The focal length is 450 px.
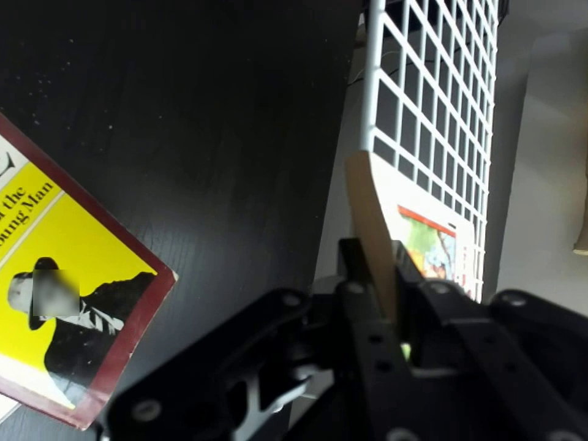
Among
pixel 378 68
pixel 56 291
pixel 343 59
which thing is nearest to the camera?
pixel 378 68

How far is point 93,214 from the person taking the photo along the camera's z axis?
253 millimetres

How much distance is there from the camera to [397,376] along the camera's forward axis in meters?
0.09

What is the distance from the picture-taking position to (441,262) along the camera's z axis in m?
0.24

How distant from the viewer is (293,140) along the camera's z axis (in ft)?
1.60

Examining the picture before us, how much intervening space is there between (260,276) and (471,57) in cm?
26.2

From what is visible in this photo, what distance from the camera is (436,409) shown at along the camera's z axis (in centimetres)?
8.4

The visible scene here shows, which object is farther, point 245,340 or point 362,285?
point 362,285

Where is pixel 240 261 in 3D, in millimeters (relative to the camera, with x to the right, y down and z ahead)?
(-50, 38, 414)

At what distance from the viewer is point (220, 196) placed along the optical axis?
0.39m

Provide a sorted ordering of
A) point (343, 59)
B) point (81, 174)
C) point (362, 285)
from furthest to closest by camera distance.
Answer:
point (343, 59) → point (81, 174) → point (362, 285)

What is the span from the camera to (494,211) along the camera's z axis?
68.0cm

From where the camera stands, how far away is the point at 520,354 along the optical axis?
0.306 ft

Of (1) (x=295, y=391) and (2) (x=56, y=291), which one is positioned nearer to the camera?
(1) (x=295, y=391)

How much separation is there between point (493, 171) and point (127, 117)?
0.62 meters

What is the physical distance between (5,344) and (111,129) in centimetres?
14.8

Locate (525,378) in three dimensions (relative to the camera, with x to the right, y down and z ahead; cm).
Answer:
(4.4, 3.0, 8.5)

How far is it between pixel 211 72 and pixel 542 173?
550 millimetres

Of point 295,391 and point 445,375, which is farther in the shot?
point 295,391

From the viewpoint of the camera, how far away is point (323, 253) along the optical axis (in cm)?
54.3

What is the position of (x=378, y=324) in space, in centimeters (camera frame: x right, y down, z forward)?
(1.9, 2.4, 10.3)

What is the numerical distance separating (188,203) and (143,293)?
97 mm

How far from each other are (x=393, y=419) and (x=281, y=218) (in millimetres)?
399
